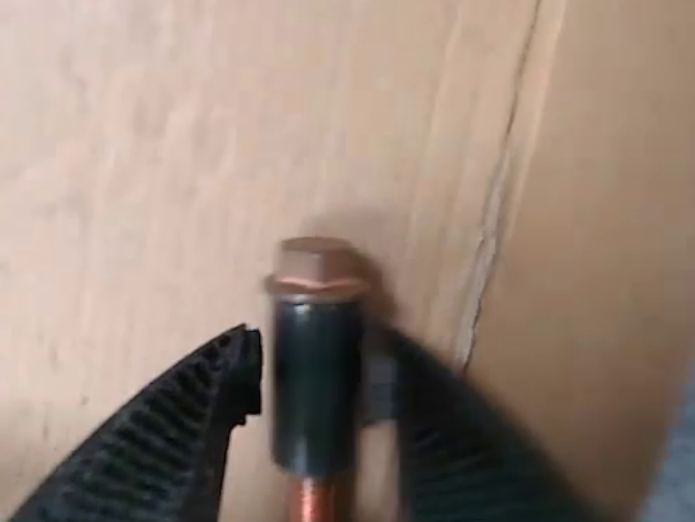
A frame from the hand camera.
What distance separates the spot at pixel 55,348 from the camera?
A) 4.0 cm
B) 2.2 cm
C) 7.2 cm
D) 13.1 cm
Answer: D)
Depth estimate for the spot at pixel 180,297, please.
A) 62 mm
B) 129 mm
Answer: B)
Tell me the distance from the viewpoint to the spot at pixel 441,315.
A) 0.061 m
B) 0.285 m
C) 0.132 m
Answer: C)
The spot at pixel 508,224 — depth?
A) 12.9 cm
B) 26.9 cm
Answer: A)
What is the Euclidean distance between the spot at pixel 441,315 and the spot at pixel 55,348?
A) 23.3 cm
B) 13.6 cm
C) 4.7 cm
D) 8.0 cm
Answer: D)
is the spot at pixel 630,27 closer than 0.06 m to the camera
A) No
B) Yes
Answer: A)
